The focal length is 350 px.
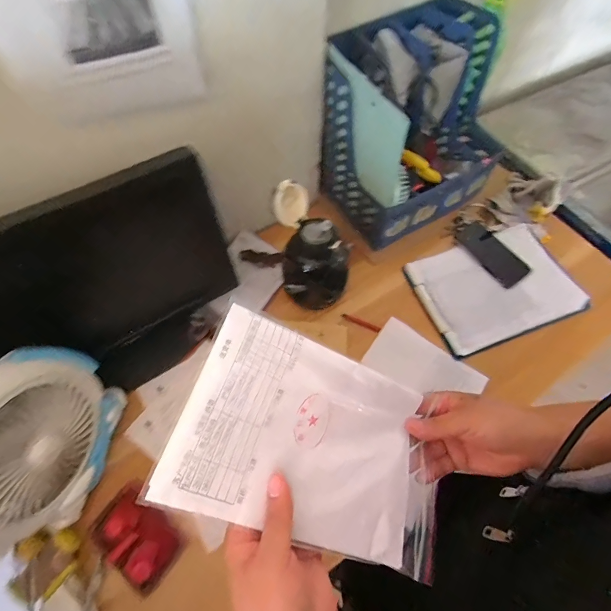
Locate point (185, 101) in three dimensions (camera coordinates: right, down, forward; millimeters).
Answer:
(-163, -278, 471)

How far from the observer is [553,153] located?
0.927 m

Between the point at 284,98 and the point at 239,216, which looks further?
the point at 239,216

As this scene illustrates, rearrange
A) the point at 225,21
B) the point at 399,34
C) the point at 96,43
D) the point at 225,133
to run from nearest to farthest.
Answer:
the point at 96,43 < the point at 225,21 < the point at 225,133 < the point at 399,34

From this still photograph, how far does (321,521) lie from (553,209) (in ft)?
2.732

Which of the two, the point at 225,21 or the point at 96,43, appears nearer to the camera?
the point at 96,43

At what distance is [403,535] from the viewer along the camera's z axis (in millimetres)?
296

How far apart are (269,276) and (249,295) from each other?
6.6 cm

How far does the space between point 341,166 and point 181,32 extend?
0.357 metres

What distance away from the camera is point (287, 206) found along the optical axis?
55.5 centimetres

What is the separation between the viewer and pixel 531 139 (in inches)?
42.00

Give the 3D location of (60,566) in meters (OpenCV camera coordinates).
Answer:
(-0.348, 0.372, 0.492)

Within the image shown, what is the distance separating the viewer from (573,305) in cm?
70.8

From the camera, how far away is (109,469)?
58.0 centimetres

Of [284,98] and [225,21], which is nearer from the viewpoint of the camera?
[225,21]

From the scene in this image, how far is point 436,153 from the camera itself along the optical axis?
78.4 centimetres

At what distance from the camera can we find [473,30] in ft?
2.128

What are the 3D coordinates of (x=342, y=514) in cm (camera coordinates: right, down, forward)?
(3.1, 17.4, 28.8)

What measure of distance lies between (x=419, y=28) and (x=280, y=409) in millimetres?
704

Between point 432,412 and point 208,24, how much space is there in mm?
529

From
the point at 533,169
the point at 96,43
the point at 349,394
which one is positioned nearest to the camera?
the point at 349,394

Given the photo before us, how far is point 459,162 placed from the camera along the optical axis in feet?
2.587

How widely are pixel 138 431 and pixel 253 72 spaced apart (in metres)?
0.589
